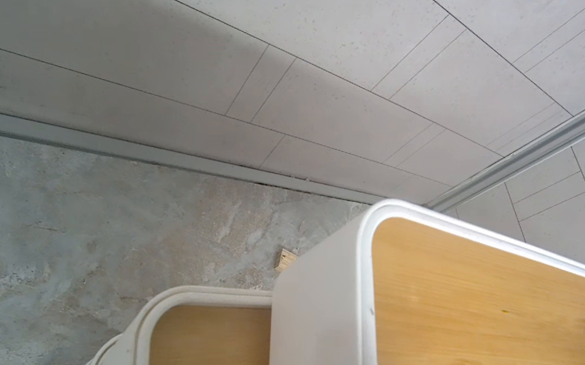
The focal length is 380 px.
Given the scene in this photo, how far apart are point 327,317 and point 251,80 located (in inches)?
16.23

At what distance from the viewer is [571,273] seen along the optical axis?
0.492 ft

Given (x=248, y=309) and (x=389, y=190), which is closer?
(x=248, y=309)

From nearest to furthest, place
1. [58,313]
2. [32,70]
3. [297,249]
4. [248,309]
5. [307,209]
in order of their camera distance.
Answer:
[248,309]
[58,313]
[32,70]
[297,249]
[307,209]

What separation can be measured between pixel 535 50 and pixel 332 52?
277 mm

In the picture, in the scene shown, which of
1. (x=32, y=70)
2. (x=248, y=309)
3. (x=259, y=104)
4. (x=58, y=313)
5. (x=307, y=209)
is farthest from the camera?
(x=307, y=209)

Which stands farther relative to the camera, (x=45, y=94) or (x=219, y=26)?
(x=45, y=94)

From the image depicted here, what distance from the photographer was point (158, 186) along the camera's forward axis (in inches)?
19.88

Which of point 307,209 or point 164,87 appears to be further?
point 307,209

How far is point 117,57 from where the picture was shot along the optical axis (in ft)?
1.44

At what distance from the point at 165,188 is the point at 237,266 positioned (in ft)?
0.42

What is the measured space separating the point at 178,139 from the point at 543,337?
50.2cm

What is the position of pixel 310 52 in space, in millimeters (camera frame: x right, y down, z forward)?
(23, -135, 461)

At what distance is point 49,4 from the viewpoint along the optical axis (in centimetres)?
39.2

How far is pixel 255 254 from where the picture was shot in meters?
0.54

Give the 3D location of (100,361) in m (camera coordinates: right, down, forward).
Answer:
(-0.079, 0.071, 0.157)

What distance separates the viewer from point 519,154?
70.8 cm

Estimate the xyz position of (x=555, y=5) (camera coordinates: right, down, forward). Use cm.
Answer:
(30.8, -19.0, 44.4)

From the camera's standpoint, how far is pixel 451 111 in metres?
0.58

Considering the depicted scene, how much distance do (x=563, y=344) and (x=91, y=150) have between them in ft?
1.63

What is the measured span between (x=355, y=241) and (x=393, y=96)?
18.55 inches

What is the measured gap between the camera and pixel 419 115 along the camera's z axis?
1.913ft

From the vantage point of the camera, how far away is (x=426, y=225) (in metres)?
0.12
